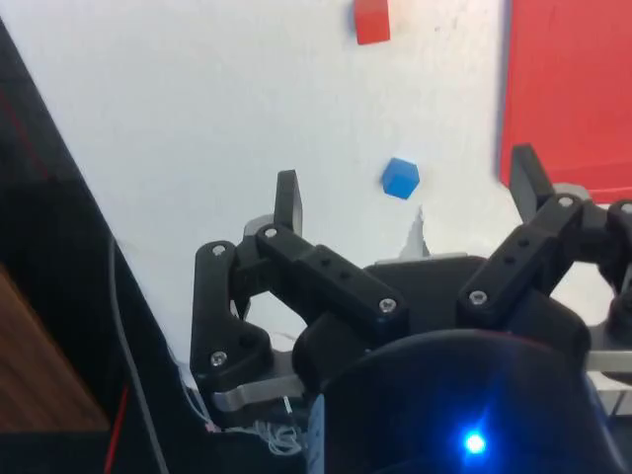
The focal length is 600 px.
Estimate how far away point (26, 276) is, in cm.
201.6
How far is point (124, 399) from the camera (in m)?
1.248
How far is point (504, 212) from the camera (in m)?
0.703
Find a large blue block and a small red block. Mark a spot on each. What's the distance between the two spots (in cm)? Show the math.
Large blue block: at (400, 178), depth ≈ 63.5 cm
Small red block: at (371, 25), depth ≈ 51.3 cm
Gap across the image ≈ 12.3 cm
Depth gap = 63.5 − 51.3 = 12.2 cm
Total distance = √(gap across the image² + depth gap²) = √(12.3² + 12.2²) = 17.3 cm
